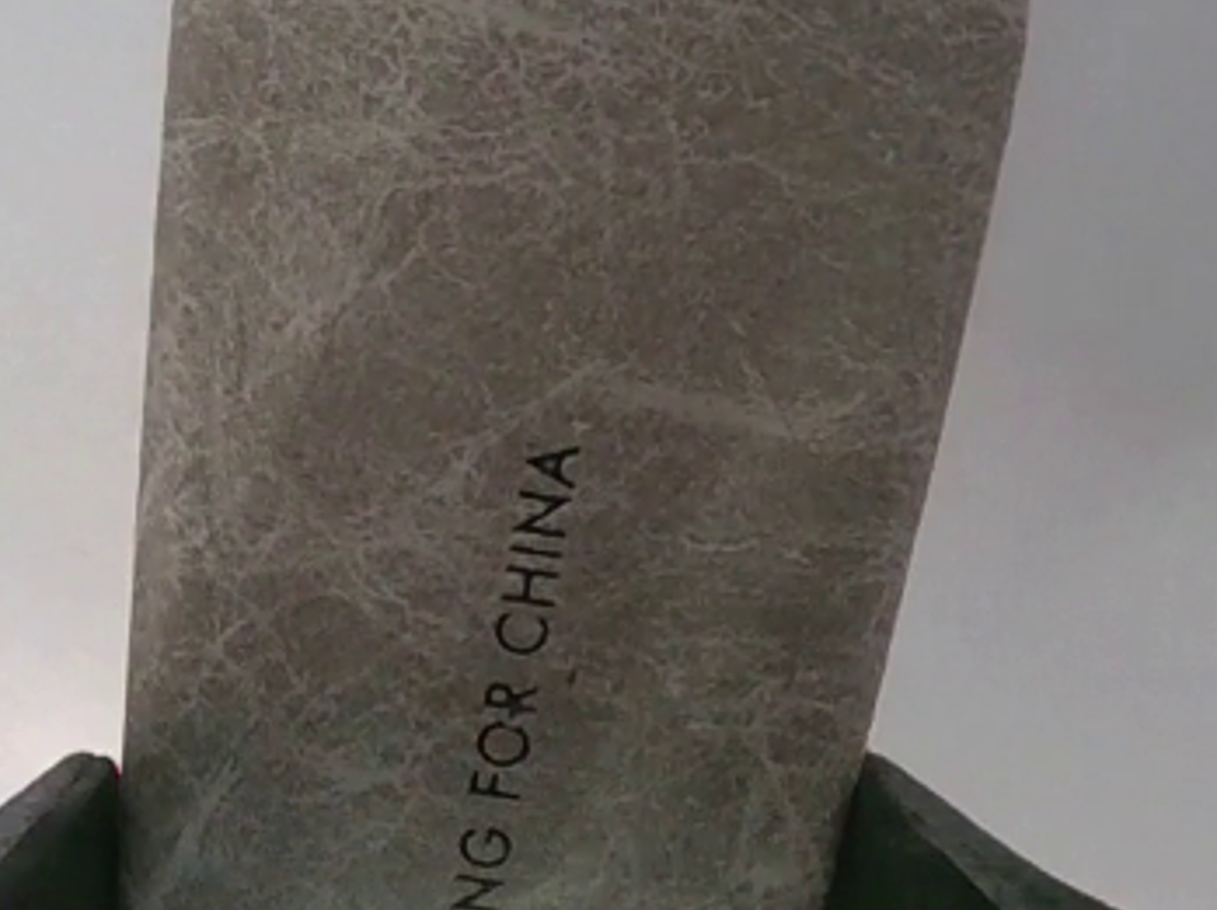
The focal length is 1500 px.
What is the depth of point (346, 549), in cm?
12.5
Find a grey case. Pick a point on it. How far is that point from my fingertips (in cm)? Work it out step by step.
Where the fingertips would meet: at (479, 784), depth ≈ 14.9 cm
Grey case: at (591, 85), depth ≈ 11.4 cm
Ahead = object depth - fingertip depth = 11.4 - 14.9 = -3.5 cm
Right of the fingertips ≈ 0.9 cm
Down from the fingertips ≈ -5.7 cm
Distance = √(ahead² + right² + down²) = √((-3.5)² + 0.9² + (-5.7)²) = 6.7 cm
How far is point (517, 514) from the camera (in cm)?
12.3
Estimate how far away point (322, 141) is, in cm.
11.6
